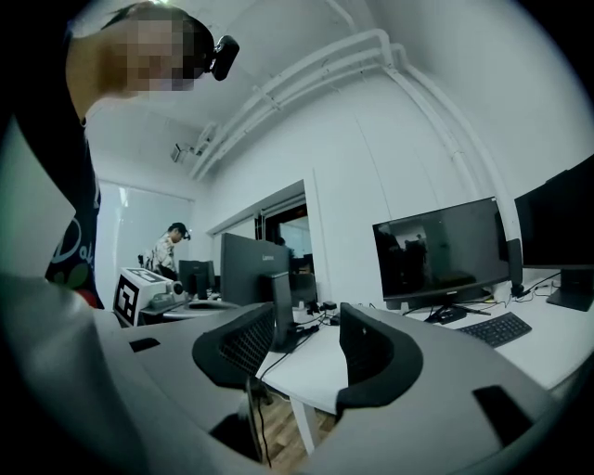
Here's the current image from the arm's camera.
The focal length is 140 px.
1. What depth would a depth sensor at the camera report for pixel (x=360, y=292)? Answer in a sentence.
It's 81.5 cm away.
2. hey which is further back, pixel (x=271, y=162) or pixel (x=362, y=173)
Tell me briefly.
Pixel (x=271, y=162), by depth.
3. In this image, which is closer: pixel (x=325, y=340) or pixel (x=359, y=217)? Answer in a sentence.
I'd say pixel (x=325, y=340).
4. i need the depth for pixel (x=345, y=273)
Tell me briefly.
88.7 cm or so.
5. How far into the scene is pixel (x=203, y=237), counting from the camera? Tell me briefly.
Roughly 234.7 cm.
